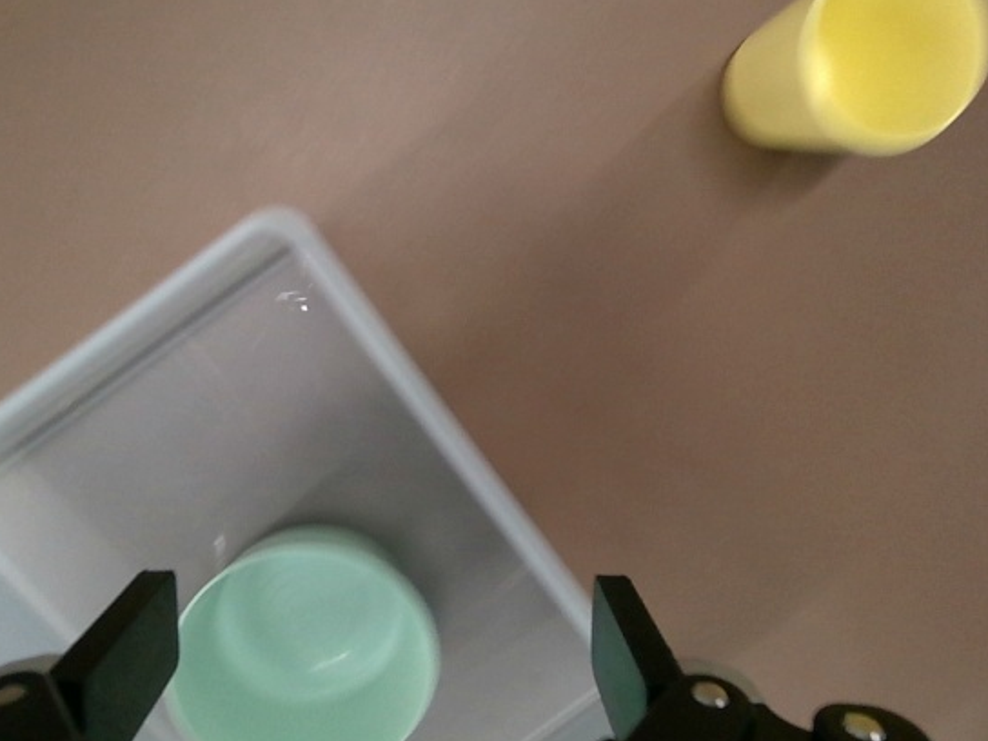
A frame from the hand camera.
Estimate the gripper-frame move that brings the fingertips to the bowl seen at (309, 649). (Unit: millimetres)
You'd move 54 millimetres left, 125 millimetres down and 188 millimetres forward.
